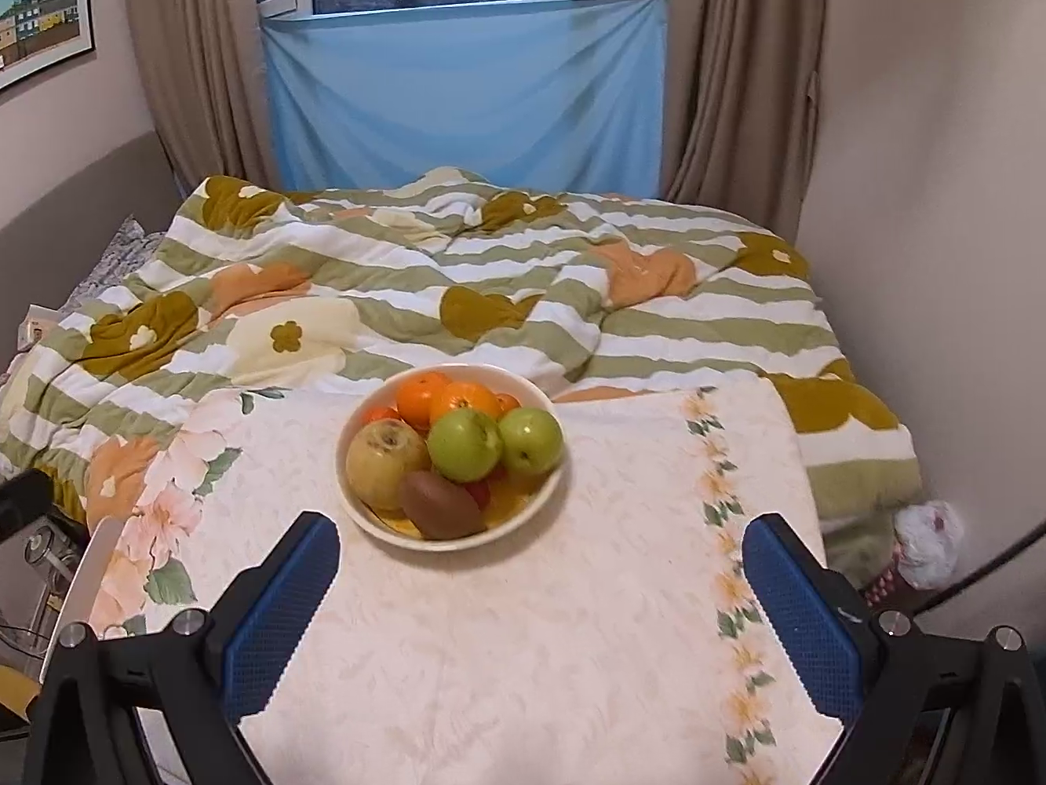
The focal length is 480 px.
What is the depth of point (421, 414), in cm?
41.5
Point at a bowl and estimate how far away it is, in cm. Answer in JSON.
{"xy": [364, 513], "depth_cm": 35.6}
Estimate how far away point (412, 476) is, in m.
0.34
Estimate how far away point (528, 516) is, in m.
0.35
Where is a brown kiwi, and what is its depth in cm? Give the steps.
Pixel: (439, 506)
Edge pixels: (410, 472), (465, 536)
Apparent size = sqrt((465 - 410)^2 + (536 - 472)^2) = 84 px
True size ≈ 6.0 cm
Depth = focal length * true size / apparent size = 480 * 6.0 / 84 = 34.3 cm
